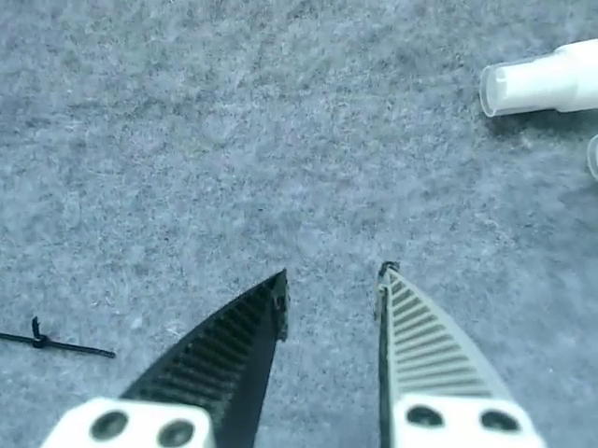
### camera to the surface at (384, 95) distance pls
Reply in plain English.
Close to 6.5in.

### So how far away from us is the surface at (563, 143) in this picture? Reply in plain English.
Depth: 6.2in.

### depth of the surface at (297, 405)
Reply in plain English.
Maybe 6.9in.

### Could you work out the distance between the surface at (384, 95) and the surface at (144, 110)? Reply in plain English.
About 3.9in, straight-line.

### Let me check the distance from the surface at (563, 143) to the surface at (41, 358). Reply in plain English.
About 9.2in.

